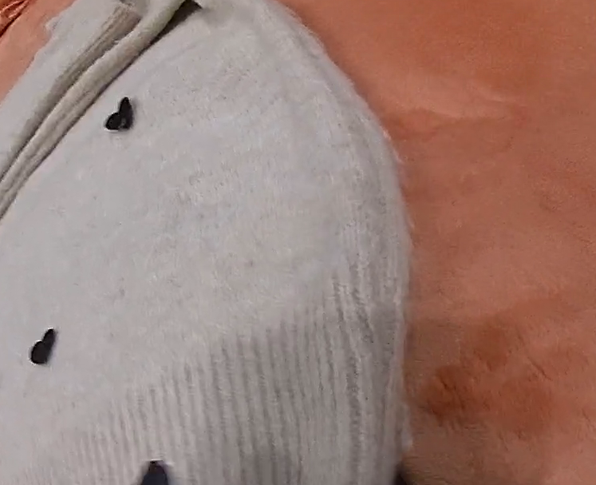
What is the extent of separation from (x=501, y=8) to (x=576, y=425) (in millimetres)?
140

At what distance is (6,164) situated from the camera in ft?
1.015

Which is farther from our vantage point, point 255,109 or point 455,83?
point 255,109

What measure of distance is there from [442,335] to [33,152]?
0.976 ft

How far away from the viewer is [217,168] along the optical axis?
0.581 feet

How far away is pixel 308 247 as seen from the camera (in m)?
0.135

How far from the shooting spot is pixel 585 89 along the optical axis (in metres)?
0.125

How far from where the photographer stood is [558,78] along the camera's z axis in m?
0.131

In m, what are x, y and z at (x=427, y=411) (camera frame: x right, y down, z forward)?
(0.033, 0.042, 0.116)

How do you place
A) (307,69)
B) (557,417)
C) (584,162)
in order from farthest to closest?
(307,69) → (584,162) → (557,417)

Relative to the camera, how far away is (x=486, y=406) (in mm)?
109

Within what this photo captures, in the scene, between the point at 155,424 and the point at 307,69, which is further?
the point at 307,69

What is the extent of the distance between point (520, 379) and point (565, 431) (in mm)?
17

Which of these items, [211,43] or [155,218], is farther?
[211,43]

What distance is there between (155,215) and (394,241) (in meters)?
0.103

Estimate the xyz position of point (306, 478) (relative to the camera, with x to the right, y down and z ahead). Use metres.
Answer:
(0.003, 0.056, 0.108)

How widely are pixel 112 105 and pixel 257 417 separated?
205 millimetres

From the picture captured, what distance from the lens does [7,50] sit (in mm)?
651

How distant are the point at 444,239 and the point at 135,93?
0.186 m

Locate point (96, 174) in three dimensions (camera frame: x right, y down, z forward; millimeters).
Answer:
(-101, -38, 235)

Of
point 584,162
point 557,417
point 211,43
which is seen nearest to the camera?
point 557,417

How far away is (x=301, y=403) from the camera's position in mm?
117

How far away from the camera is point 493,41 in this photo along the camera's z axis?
150mm
